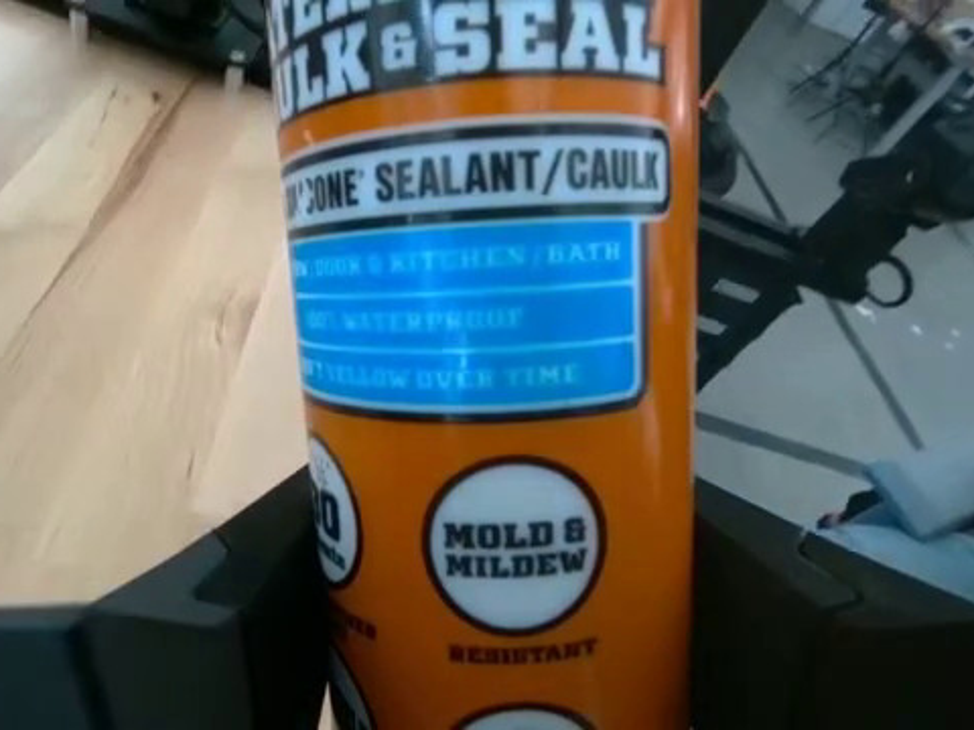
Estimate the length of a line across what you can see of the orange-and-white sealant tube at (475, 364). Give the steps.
Real size ≈ 4.4 cm
Edges: (303, 364), (692, 364)
Apparent size = 692 - 303 = 389 px
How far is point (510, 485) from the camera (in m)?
0.067
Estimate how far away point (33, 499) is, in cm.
24.1
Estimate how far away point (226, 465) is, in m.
0.280
